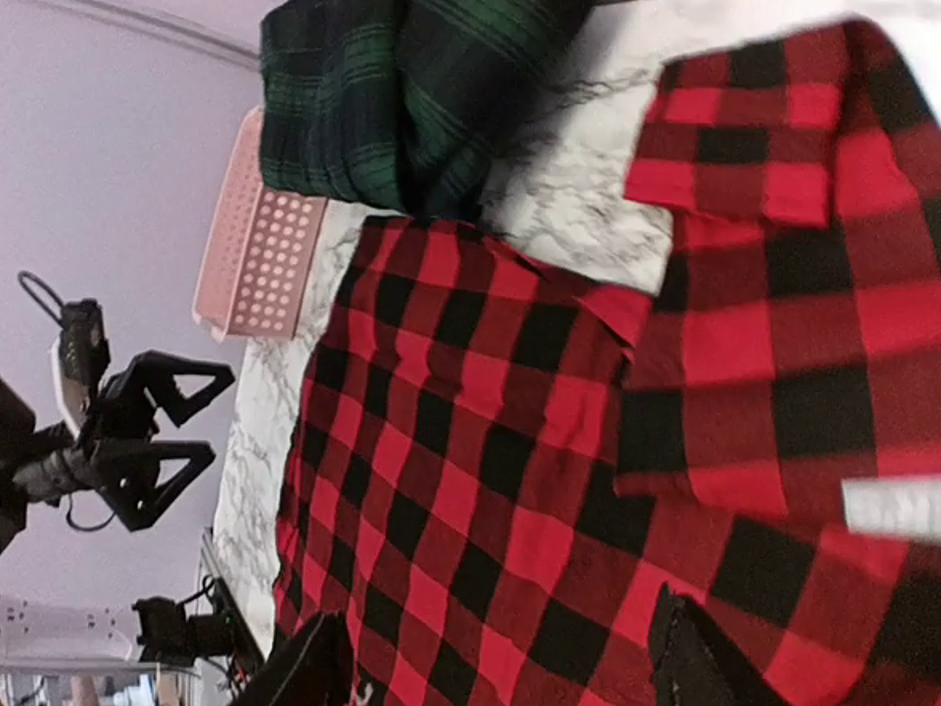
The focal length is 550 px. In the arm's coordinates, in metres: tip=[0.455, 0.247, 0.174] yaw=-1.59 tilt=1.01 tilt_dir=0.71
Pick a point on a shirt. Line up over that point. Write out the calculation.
Shirt: pixel (511, 465)
Spot straight below the gripper: (767, 543)
Offset right in the image: about -0.147 m
Offset up in the image: about 0.043 m
Image right, in the arm's axes = (cos(yaw), sin(yaw)) = (cos(-1.59), sin(-1.59)) = (-0.019, -1.000)
Image up, in the arm's axes = (-sin(yaw), cos(yaw)) = (1.000, -0.019)
Move = offset right * image right + offset up * image up = -0.147 * (-0.019, -1.000) + 0.043 * (1.000, -0.019) = (0.046, 0.146) m
Goal = tip + move = (0.455, 0.247) + (0.046, 0.146) = (0.501, 0.393) m
Length of the move = sqrt(0.046^2 + 0.146^2) = 0.153 m
Lined up before moving (within 0.02 m)? 0.153 >= 0.02, so no
